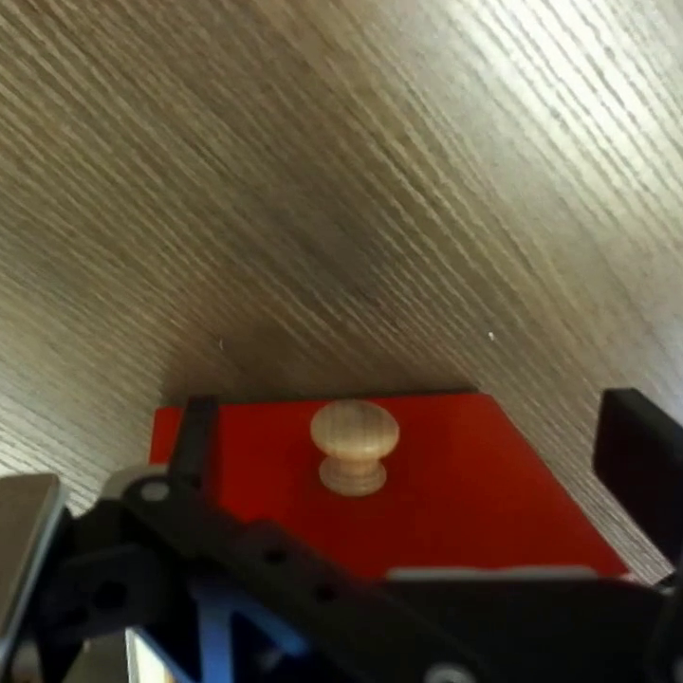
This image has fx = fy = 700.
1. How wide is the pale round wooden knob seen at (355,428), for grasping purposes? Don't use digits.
Two centimetres.
